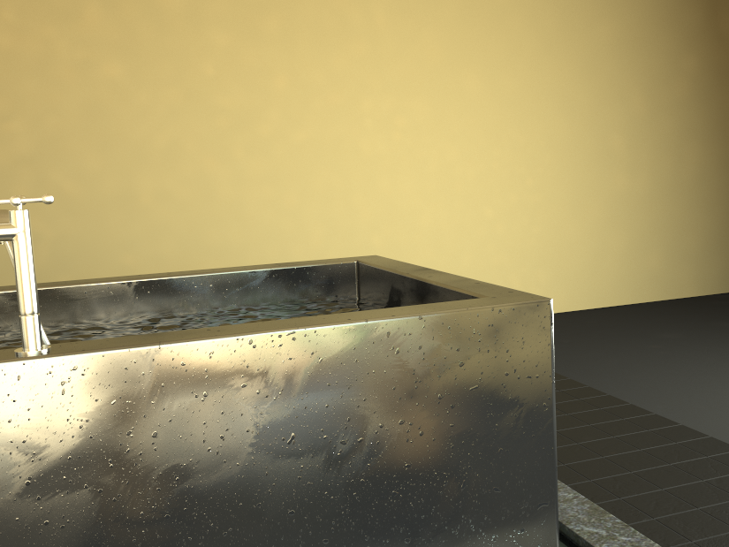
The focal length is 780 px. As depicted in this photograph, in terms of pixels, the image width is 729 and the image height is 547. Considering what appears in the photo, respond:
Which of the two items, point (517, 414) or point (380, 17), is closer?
point (517, 414)

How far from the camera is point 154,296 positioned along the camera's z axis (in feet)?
7.29

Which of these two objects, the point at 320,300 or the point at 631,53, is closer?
the point at 320,300

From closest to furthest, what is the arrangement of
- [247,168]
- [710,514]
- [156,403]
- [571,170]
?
[156,403] < [710,514] < [247,168] < [571,170]

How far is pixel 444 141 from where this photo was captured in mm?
5008

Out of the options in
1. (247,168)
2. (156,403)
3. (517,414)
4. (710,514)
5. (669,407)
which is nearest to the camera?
(156,403)

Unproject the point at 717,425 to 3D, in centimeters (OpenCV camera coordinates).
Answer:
(134, 58, 294)

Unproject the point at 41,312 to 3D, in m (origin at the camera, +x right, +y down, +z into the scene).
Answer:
(-0.86, 0.10, 2.14)

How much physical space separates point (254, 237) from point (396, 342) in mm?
3380

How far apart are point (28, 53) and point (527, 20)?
9.97ft

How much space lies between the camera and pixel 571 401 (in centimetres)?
334

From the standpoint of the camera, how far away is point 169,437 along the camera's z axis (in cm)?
130

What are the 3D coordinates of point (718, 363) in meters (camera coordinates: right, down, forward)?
(1.75, 0.45, 3.83)

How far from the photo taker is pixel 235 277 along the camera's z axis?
229 cm

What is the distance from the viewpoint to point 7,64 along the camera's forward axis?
13.8 ft

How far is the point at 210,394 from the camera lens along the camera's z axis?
1316mm

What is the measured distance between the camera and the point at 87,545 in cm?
128

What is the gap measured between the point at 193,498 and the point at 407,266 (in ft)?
3.30

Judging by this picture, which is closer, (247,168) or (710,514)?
(710,514)

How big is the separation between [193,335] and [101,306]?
0.96 meters

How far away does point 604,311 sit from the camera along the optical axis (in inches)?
211

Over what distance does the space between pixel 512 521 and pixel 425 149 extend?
3680 millimetres

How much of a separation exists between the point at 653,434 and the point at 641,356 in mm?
1240
